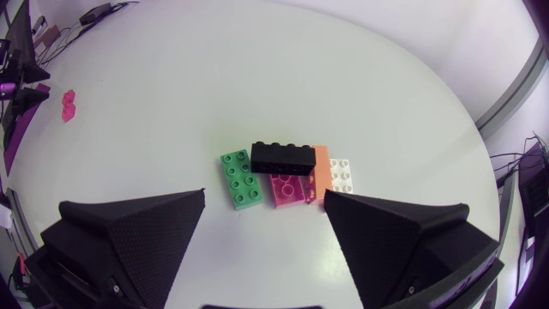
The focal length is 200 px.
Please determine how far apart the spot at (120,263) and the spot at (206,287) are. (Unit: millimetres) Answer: 174 millimetres
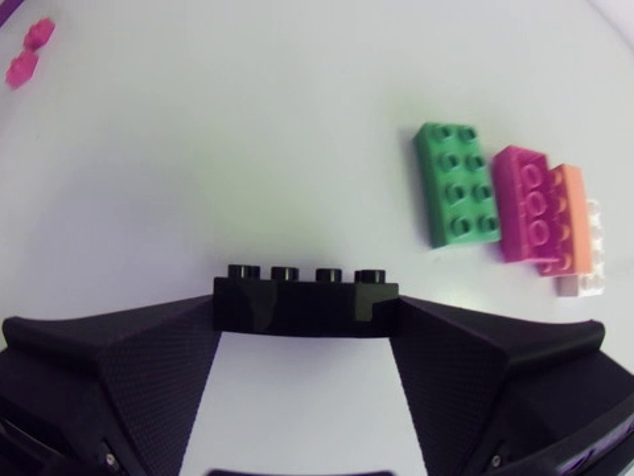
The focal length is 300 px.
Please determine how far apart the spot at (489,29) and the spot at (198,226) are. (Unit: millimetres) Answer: 270 millimetres
